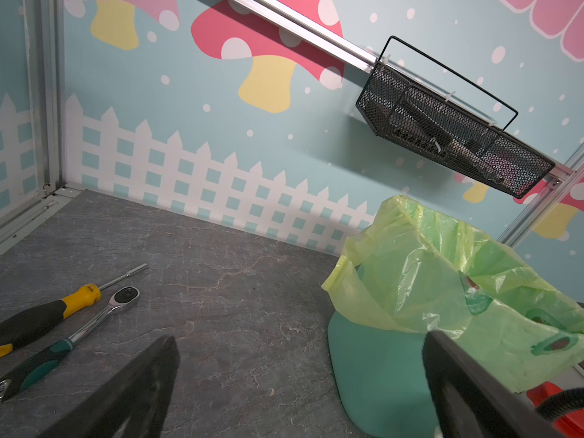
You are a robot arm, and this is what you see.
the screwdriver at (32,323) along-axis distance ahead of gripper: 12.4 cm
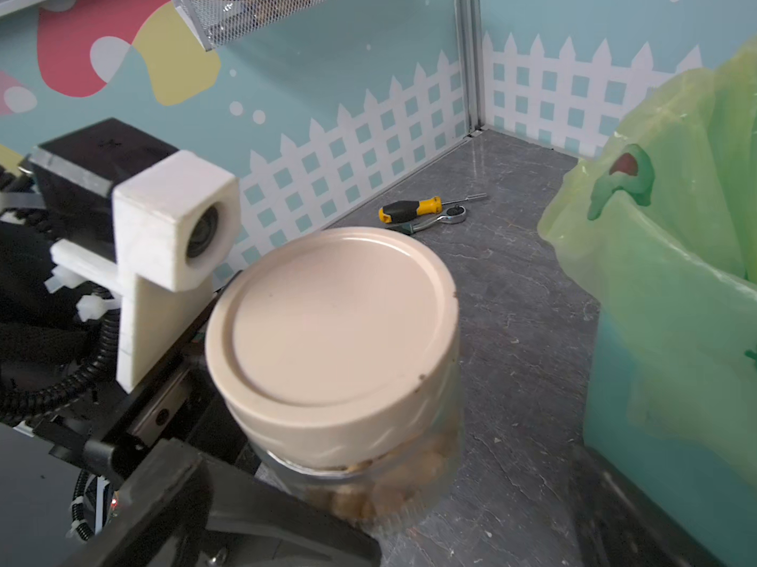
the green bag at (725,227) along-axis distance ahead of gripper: 11.8 cm
